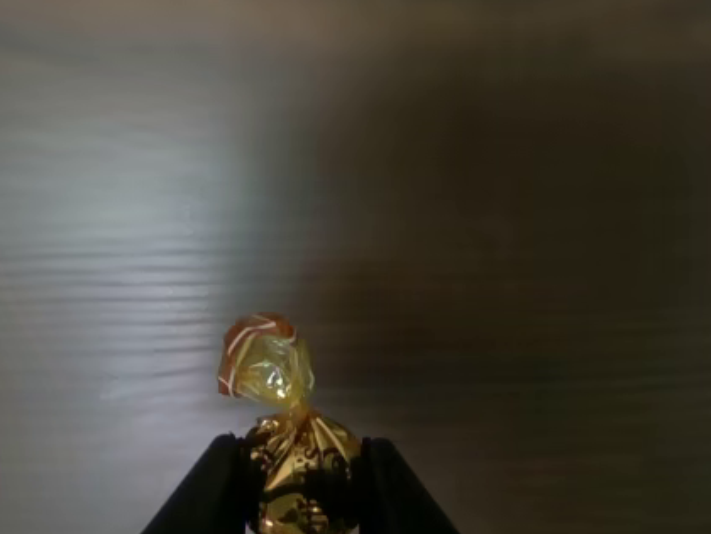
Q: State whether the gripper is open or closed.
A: The gripper is closed around an object.
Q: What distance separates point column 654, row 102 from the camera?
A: It's roughly 147 mm from the lens.
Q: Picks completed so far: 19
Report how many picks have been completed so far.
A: 19 picks
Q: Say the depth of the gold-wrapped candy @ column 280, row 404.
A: 90 mm, roughly.
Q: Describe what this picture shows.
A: A black gripper holds a shiny gold-wrapped candy with a twisted wrapper end above a dark, slightly glossy surface.
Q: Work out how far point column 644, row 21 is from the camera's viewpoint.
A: Somewhere near 144 mm.
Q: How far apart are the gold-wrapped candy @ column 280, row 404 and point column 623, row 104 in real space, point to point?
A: I get 117 mm.
